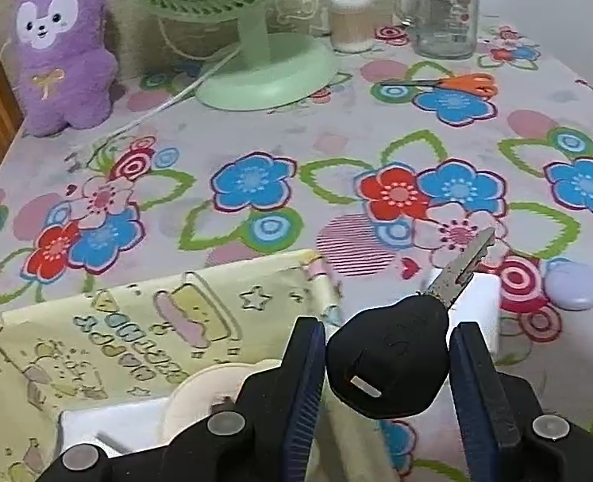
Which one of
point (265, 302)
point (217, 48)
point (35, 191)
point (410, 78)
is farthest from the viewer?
point (217, 48)

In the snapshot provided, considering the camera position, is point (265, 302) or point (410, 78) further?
point (410, 78)

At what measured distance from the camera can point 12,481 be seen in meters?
0.198

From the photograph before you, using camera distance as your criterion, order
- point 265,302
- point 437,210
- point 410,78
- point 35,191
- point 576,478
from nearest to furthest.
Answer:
point 576,478, point 265,302, point 437,210, point 35,191, point 410,78

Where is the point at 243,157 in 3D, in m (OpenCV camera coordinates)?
(-0.051, -0.077, 0.450)

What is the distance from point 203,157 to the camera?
1.504ft

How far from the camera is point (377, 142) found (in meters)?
0.435

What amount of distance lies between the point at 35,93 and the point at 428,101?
17.86 inches

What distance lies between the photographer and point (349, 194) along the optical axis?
0.390 m

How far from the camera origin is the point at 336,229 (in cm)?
36.5

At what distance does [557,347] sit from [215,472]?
0.258m

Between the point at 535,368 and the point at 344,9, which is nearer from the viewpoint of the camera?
the point at 535,368

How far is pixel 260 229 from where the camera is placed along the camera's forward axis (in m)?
0.375

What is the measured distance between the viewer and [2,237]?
422mm

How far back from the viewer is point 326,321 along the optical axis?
0.192 meters

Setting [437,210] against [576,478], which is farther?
[437,210]

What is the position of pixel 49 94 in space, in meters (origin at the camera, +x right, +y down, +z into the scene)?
(-0.298, -0.163, 0.506)

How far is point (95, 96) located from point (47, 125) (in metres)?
0.076

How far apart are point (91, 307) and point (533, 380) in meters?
0.241

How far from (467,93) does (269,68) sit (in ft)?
0.726

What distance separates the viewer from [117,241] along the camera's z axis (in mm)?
392

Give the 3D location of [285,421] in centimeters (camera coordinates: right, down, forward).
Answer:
(-0.3, 3.2, 8.3)

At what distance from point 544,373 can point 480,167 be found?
0.654ft
